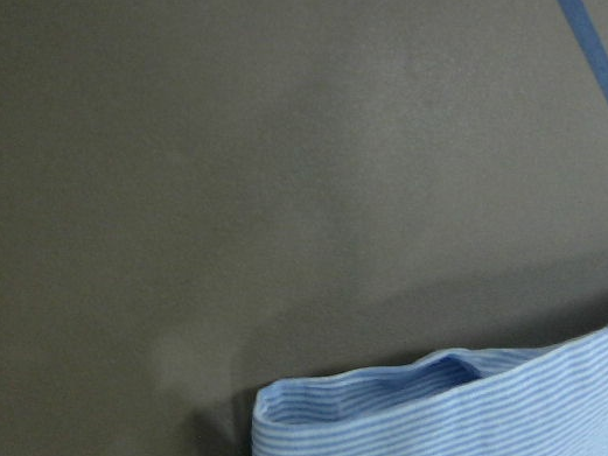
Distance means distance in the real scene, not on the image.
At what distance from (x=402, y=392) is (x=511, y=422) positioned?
0.039m

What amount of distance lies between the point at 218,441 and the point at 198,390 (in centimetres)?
1.8

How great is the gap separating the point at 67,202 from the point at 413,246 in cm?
10.4

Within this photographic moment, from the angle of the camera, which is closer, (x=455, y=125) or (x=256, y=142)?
(x=256, y=142)

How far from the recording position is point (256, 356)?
15.8cm

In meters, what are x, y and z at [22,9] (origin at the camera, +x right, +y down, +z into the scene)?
(-0.063, -0.049, 0.119)

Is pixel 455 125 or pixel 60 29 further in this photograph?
pixel 455 125

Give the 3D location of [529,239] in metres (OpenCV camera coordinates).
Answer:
(0.083, 0.004, 0.203)

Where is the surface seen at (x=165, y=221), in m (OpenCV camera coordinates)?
(-0.036, -0.002, 0.140)

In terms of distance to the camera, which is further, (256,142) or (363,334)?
(363,334)

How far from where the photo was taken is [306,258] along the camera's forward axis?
0.519ft

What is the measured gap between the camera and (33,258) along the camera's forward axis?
0.127 meters

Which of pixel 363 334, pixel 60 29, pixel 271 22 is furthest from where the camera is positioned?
pixel 363 334

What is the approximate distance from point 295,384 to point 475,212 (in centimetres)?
8.4

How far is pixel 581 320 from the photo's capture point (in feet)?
0.743

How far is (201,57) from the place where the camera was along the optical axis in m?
0.138

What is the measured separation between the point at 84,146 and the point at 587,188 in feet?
0.604

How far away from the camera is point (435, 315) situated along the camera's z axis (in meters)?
0.188

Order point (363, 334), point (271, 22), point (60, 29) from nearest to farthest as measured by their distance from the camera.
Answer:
point (60, 29)
point (271, 22)
point (363, 334)

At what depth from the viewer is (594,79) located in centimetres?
20.6

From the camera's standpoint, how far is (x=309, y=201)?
0.156 m

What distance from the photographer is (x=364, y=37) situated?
0.158m

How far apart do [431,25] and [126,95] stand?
0.313ft
